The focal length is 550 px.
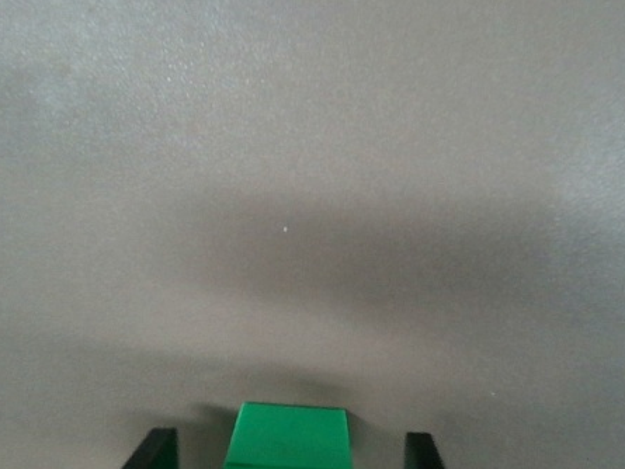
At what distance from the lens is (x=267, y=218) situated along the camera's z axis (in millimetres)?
151

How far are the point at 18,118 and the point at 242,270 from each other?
0.072 m

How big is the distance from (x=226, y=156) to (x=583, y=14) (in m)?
0.101

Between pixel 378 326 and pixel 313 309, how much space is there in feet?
0.062

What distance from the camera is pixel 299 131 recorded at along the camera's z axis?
0.149m

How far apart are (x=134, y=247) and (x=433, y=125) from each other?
89 millimetres

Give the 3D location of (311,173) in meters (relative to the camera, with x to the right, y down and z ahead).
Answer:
(0.000, -0.016, 0.150)

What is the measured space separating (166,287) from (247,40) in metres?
0.070

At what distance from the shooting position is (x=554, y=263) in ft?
0.491

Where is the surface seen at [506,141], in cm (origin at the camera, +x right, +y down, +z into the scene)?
(5.2, -2.5, 14.7)

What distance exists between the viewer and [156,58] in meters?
0.147

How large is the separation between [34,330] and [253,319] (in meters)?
0.063

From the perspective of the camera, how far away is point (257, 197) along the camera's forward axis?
0.494ft

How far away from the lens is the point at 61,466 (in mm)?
160

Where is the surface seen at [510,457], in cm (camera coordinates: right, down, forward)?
(5.9, 6.6, 15.6)

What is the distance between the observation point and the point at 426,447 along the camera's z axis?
0.141m

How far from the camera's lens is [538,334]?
152 mm

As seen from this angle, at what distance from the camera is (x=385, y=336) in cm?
15.3
